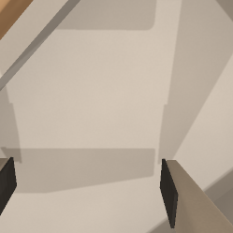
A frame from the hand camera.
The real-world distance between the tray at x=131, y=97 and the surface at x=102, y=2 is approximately 4 cm.
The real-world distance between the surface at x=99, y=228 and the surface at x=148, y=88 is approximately 8 cm.
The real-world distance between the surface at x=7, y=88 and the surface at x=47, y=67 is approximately 2 cm.
